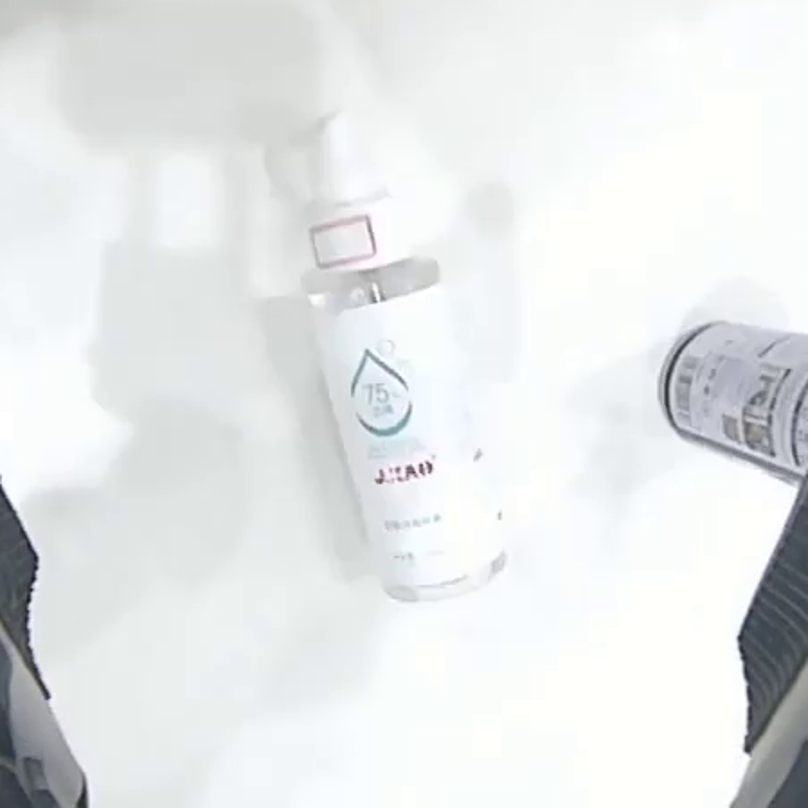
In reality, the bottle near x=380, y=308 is 3.6 centimeters wide.
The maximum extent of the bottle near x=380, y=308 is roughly 14.1 centimeters.
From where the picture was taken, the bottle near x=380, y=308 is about 22.3 centimeters away.
